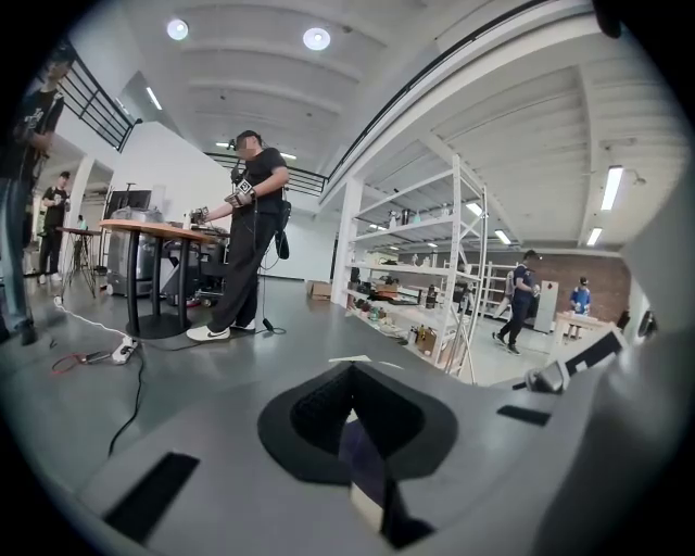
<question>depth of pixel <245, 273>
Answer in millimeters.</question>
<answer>1027mm.</answer>
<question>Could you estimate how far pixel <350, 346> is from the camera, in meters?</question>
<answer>1.301m.</answer>
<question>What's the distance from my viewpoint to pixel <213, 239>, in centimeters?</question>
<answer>99.1cm.</answer>
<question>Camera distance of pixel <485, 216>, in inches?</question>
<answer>50.6in.</answer>
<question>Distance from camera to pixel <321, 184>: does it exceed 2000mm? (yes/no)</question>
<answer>Yes.</answer>
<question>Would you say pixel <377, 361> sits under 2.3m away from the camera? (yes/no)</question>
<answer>Yes.</answer>
